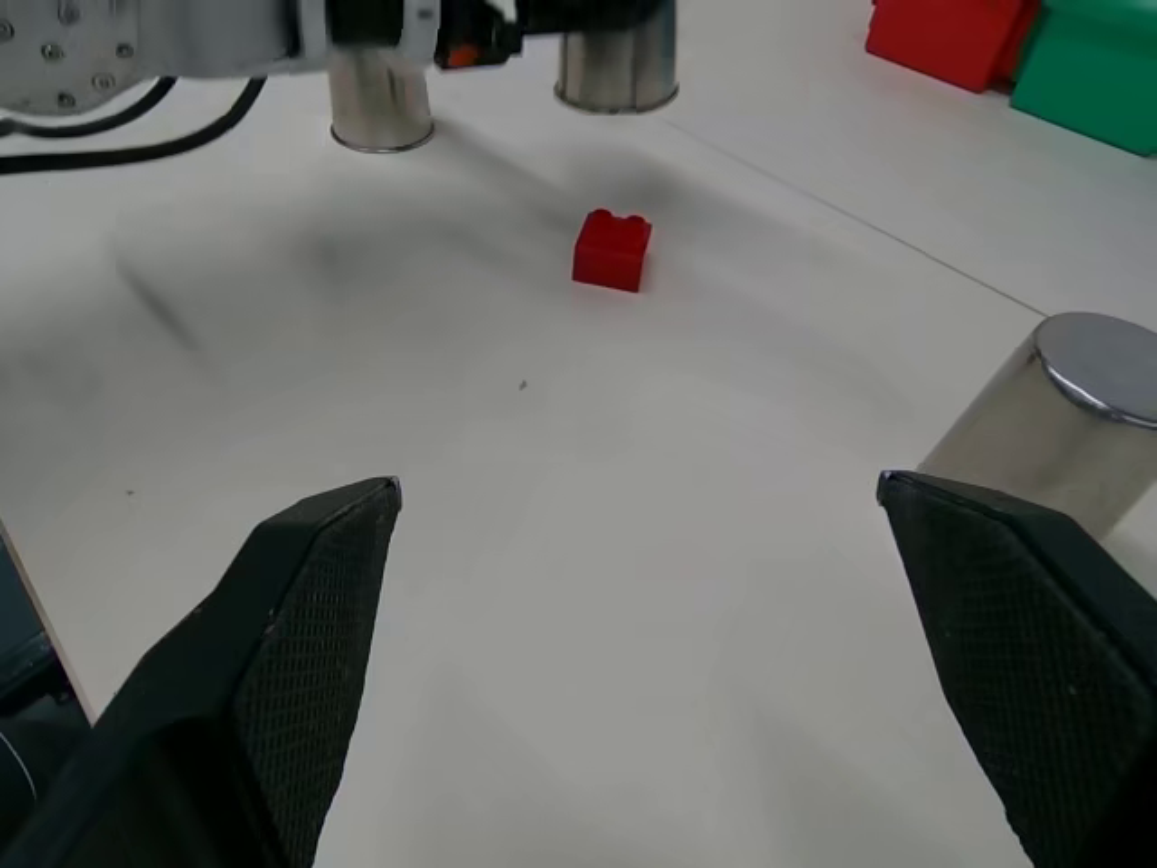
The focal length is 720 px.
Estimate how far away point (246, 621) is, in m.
0.06
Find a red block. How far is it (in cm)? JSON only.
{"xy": [613, 250], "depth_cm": 31.4}
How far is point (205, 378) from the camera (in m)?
0.27
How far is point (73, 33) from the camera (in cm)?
20.5
